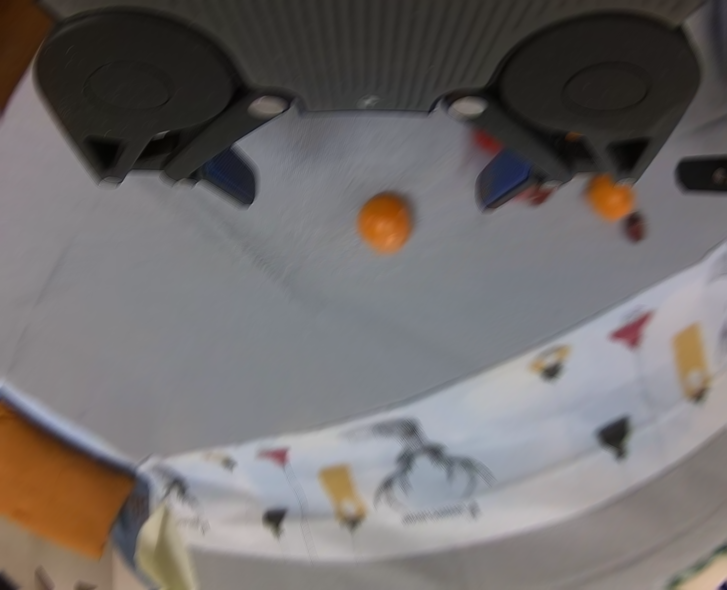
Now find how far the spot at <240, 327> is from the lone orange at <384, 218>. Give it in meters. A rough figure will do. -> 0.17
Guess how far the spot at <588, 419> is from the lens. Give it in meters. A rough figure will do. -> 0.38
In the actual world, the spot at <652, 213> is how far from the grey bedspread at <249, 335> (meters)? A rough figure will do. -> 0.40
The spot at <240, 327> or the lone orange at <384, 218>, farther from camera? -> spot at <240, 327>
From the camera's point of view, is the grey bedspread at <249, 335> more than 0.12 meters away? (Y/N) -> Y
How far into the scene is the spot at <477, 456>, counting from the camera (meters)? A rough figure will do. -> 0.43
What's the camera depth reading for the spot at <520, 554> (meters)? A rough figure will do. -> 0.34
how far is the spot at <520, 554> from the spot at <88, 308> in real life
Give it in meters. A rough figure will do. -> 0.63
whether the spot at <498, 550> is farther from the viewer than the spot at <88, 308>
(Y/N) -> Y
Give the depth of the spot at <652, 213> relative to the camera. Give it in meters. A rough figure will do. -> 0.23
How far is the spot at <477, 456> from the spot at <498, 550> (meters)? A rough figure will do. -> 0.16
